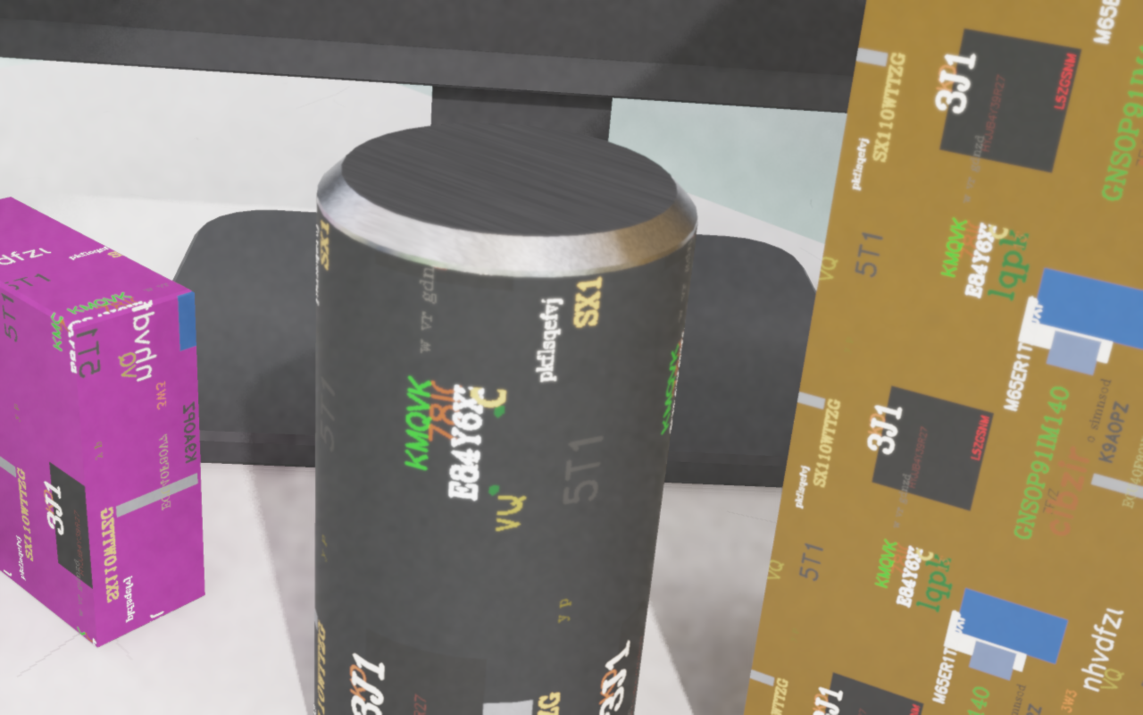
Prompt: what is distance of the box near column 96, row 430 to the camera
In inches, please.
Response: 11.5 inches.

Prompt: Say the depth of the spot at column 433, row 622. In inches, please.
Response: 9.9 inches.

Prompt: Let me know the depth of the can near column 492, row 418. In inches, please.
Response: 9.1 inches.

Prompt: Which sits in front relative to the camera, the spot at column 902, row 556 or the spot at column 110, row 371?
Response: The spot at column 902, row 556.

